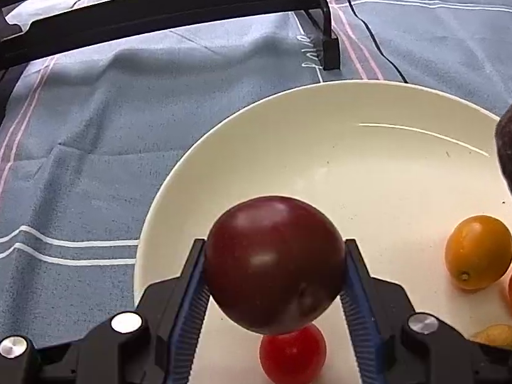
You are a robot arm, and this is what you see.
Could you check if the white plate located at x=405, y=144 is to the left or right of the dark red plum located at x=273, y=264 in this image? right
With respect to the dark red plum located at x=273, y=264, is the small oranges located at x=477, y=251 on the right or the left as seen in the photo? right
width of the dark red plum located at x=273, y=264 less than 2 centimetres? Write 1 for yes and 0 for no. 0
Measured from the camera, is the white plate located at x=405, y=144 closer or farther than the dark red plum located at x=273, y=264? farther
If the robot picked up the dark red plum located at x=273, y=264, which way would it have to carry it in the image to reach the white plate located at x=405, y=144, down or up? up
